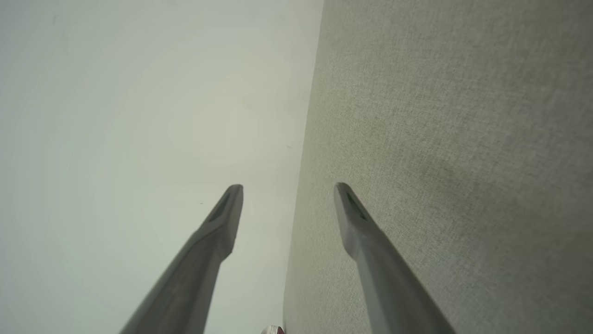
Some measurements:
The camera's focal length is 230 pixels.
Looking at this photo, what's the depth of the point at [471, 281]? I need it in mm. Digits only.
119
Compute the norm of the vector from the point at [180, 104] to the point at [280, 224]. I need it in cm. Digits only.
46.5
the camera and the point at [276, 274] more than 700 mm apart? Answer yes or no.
Yes
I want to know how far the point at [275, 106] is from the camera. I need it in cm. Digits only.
57.9
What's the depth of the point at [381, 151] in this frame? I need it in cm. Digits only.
18.5
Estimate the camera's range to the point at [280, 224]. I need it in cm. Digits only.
77.4
